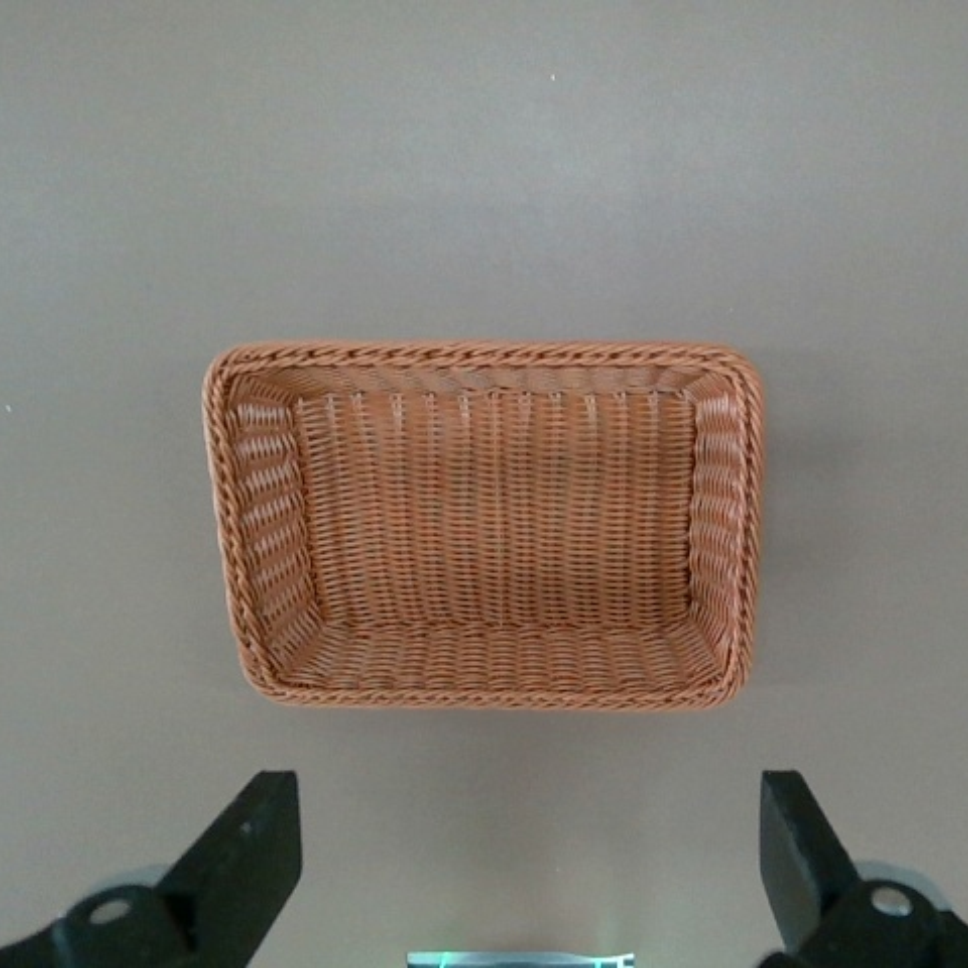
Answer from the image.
| end effector to the empty basket at [474, 361] axial (metres) | 0.314 |
| gripper lateral delta to the empty basket at [474, 361] (metres; use signs: + is left) | +0.054 |
